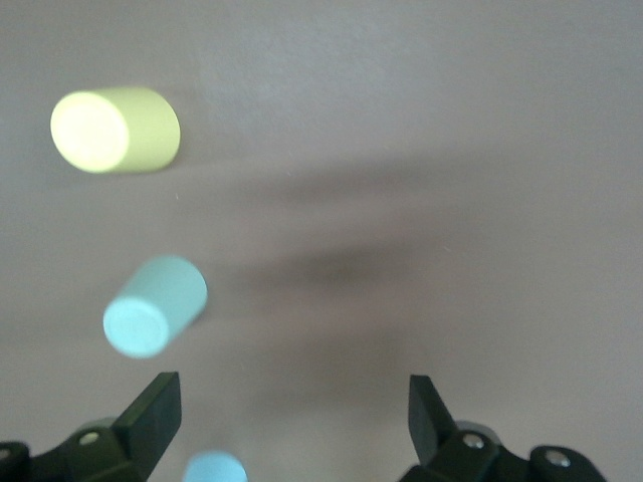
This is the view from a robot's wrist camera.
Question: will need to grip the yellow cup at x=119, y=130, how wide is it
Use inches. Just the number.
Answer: 2.5

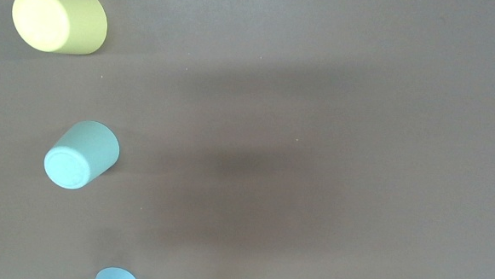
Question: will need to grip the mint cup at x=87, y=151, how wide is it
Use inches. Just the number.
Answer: 2.5

